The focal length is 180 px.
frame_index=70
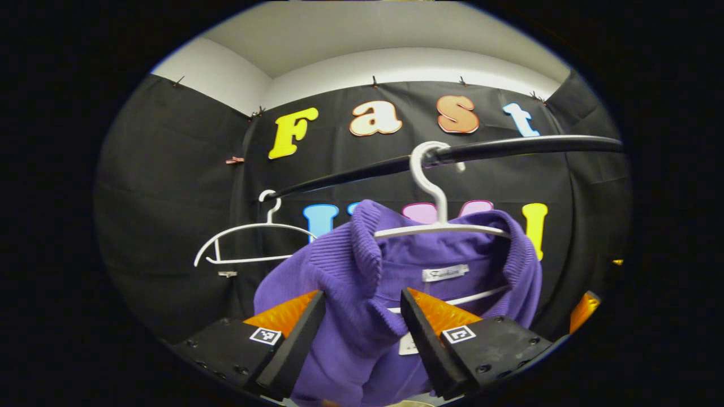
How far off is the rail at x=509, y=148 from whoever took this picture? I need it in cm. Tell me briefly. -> Looks like 11.6 cm.
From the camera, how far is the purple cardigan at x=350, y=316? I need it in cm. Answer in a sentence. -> Its depth is about 12.6 cm.
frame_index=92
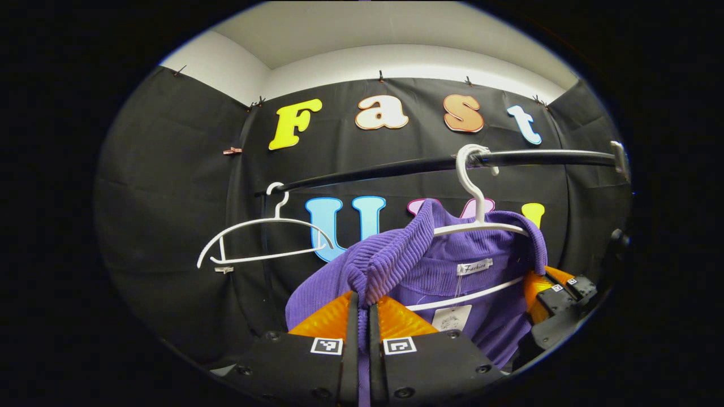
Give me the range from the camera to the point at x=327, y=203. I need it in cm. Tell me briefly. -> Around 72.5 cm.
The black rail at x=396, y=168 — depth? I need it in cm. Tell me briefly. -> Close to 21.3 cm.
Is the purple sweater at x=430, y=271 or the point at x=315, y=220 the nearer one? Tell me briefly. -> The purple sweater at x=430, y=271, I think.
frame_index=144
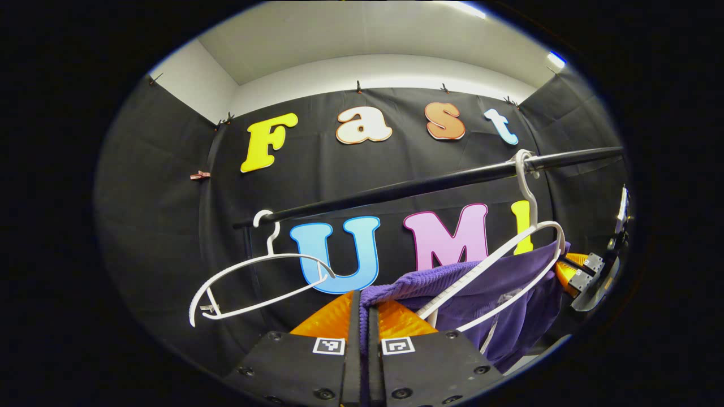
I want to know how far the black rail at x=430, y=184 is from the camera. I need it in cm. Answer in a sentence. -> It's 17.5 cm away.
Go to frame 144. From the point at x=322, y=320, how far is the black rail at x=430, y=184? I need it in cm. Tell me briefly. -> Estimated: 16.5 cm.
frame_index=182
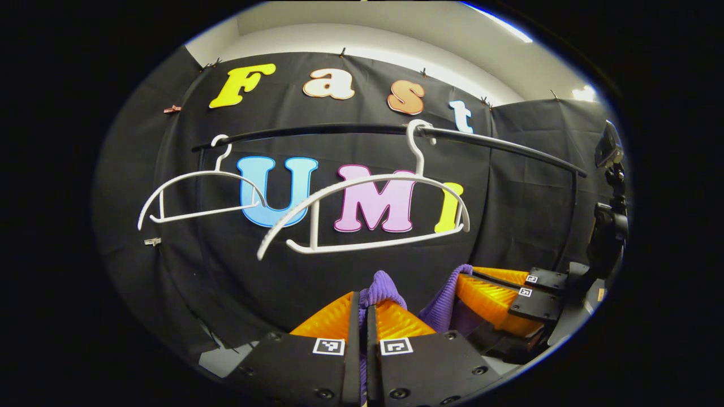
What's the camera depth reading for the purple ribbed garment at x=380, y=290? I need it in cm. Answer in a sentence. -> It's about 12.5 cm away.
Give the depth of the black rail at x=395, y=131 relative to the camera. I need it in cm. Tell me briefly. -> About 22.9 cm from the camera.
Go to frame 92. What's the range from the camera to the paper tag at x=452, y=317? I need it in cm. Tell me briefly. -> Roughly 16.5 cm from the viewpoint.
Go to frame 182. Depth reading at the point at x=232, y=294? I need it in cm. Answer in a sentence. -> The point at x=232, y=294 sits about 67.9 cm away.
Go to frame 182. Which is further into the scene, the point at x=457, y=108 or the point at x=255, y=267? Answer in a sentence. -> I'd go with the point at x=457, y=108.
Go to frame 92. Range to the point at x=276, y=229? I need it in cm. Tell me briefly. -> Somewhere near 77.8 cm.
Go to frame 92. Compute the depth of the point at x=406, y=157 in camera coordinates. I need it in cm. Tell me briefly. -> Roughly 68.6 cm.
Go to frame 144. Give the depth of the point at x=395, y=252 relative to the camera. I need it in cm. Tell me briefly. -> Depth: 61.3 cm.
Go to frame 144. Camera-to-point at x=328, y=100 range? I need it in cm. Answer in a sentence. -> I'd say 74.7 cm.
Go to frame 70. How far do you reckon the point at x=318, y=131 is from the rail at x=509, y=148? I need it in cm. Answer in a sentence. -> I get 84.2 cm.
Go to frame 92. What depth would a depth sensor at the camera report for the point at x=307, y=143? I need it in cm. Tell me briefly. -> About 77.1 cm.
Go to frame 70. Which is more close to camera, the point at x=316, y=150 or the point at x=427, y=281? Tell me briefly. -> Closer: the point at x=427, y=281
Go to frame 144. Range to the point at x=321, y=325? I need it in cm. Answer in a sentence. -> The depth is 8.0 cm.
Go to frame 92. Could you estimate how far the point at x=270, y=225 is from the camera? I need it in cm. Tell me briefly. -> 78.6 cm.
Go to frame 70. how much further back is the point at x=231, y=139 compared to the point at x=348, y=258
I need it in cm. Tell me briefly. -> About 69.5 cm further away.
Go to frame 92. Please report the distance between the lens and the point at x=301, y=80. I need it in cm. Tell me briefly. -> About 90.1 cm.
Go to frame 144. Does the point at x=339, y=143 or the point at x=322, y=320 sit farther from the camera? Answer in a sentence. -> The point at x=339, y=143 is the more distant one.
